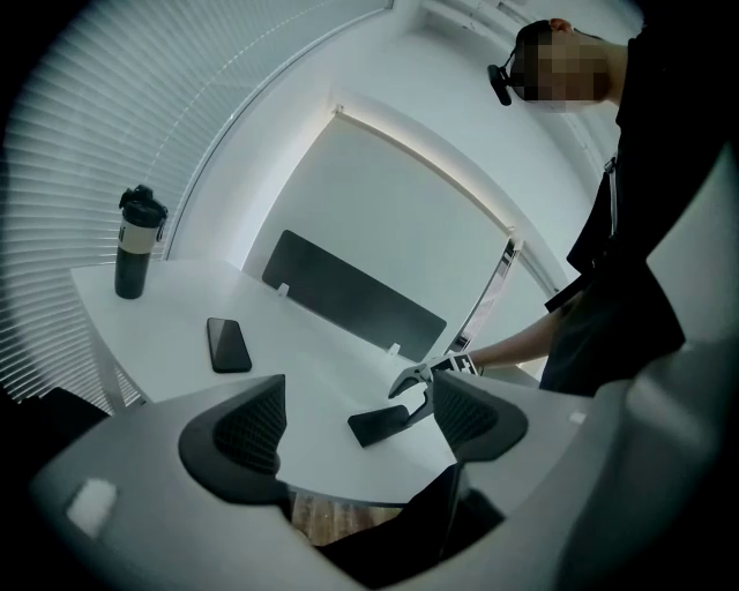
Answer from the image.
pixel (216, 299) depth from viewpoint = 0.378 meters
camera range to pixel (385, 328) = 0.732 meters
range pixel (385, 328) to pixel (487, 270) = 0.749 meters
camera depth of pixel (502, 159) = 0.696 meters
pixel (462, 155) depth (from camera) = 0.691 meters
